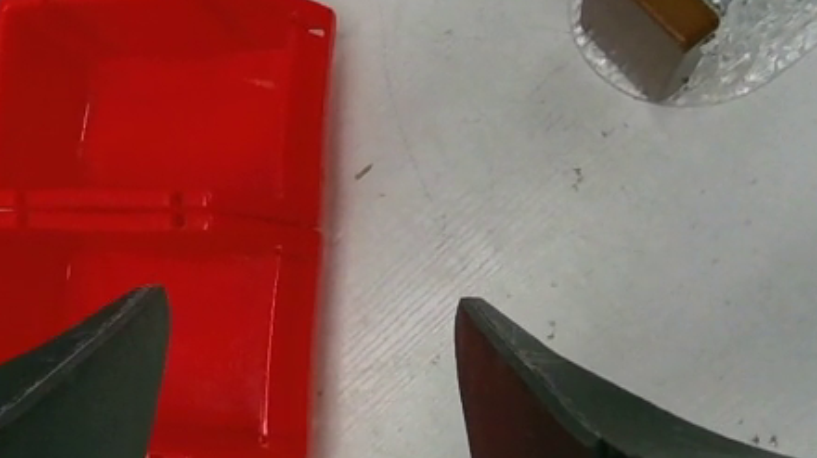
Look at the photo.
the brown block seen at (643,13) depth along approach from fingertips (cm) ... 17.7
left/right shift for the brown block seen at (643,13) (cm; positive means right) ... +13.0
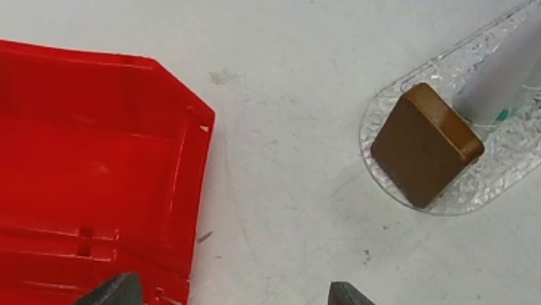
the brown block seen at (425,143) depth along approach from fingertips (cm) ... 18.8
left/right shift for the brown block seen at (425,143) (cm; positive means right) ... +11.1
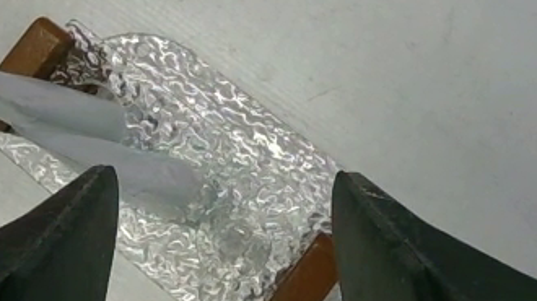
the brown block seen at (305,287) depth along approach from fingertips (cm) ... 3.8
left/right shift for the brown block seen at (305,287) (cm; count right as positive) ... +3.4
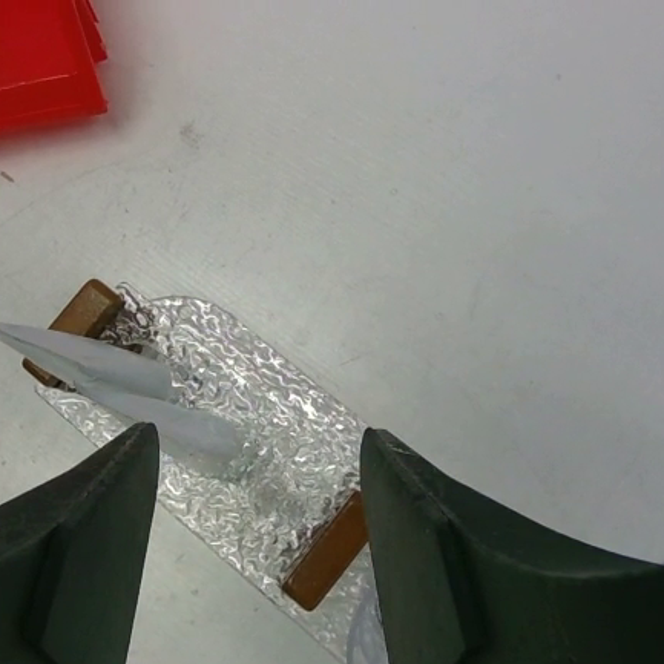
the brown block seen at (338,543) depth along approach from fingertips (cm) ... 3.6
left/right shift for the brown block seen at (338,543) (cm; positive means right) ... +3.5
